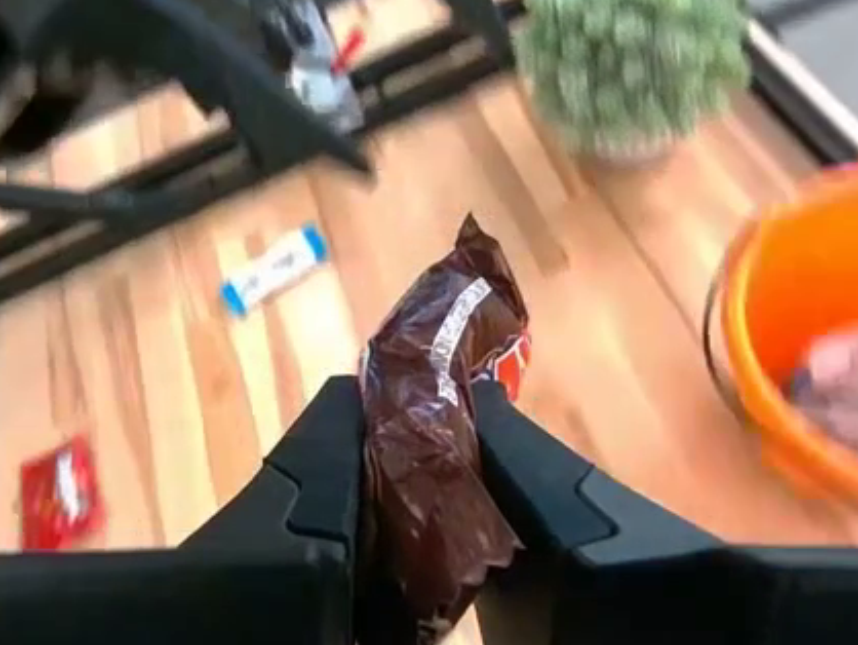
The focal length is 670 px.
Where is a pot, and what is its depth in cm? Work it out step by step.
Position in the image: (637, 33)
Endpoints: (516, 55), (742, 47)
Apparent size = sqrt((742 - 516)^2 + (55 - 47)^2) = 226 px
Real size: about 14.4 cm
Depth = focal length * real size / apparent size = 670 * 14.4 / 226 = 42.7 cm
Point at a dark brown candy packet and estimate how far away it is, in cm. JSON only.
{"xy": [434, 383], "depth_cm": 9.0}
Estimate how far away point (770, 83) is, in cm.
50.6
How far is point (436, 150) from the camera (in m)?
0.585
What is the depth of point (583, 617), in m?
0.056
